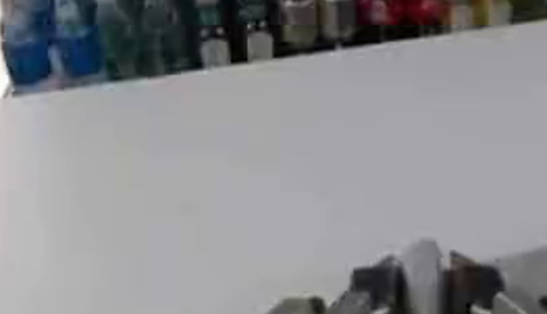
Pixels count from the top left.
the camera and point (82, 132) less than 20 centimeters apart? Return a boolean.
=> false
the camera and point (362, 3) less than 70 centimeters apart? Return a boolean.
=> false
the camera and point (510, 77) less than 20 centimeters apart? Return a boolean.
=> false
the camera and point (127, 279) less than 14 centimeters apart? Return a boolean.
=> false
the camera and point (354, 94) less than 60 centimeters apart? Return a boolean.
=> true
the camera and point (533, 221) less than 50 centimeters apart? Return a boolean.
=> true
